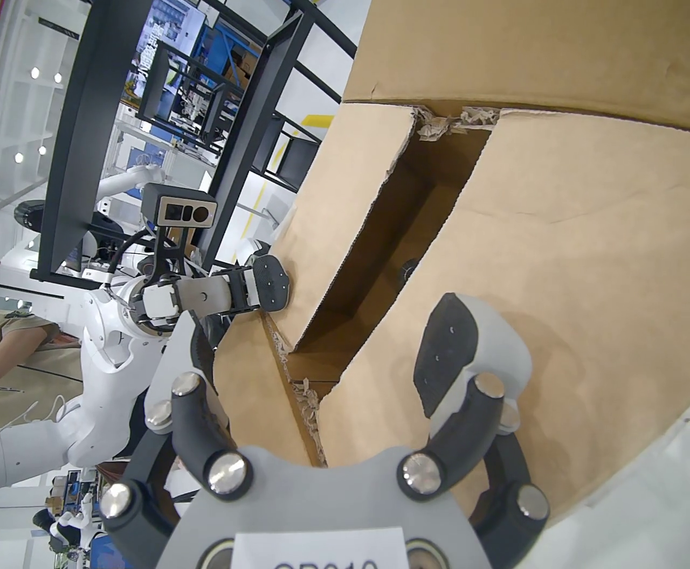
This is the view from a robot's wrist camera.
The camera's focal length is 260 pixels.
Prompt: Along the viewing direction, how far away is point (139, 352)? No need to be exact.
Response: 32 cm

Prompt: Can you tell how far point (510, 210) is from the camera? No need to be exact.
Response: 11 cm

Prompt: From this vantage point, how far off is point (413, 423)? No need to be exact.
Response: 13 cm

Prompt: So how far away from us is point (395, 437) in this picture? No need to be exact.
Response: 14 cm

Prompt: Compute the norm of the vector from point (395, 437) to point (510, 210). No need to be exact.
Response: 12 cm

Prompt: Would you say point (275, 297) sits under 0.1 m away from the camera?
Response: no

